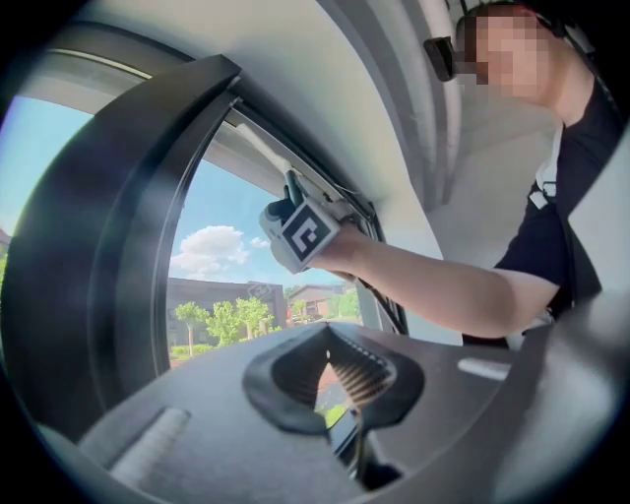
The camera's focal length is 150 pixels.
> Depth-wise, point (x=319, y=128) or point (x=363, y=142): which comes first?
Between point (x=319, y=128) and point (x=363, y=142), the lens is nearest to point (x=319, y=128).
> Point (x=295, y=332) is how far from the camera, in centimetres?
The scene depth at point (x=295, y=332) is 8.6 centimetres.
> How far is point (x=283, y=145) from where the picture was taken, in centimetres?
The depth of point (x=283, y=145) is 33.3 centimetres.
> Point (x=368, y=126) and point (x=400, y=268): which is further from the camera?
Between point (x=368, y=126) and point (x=400, y=268), the more distant from the lens is point (x=368, y=126).
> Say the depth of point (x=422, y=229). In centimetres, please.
Point (x=422, y=229) sits 67.4 centimetres from the camera.
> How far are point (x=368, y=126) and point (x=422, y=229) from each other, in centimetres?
From point (x=368, y=126) to point (x=422, y=229) it is 54.3 centimetres.
